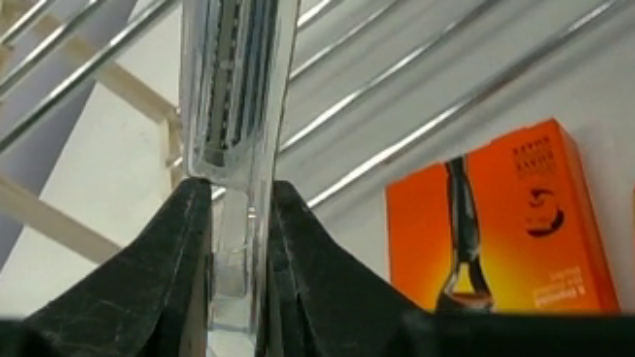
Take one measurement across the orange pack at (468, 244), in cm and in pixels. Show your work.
True size ≈ 10.1 cm
Edges: (391, 265), (592, 212)
Size in pixels = √((592 - 391)² + (265 - 212)²) = 208 px
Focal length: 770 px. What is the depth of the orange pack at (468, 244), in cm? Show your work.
Depth = focal length · true size / size in pixels = 770 · 10.1 / 208 = 37.4 cm
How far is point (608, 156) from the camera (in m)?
0.369
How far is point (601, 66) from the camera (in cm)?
40.0
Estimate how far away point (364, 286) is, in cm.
8.9
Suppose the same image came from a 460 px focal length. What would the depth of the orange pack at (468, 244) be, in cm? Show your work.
Depth = focal length · true size / size in pixels = 460 · 10.1 / 208 = 22.3 cm
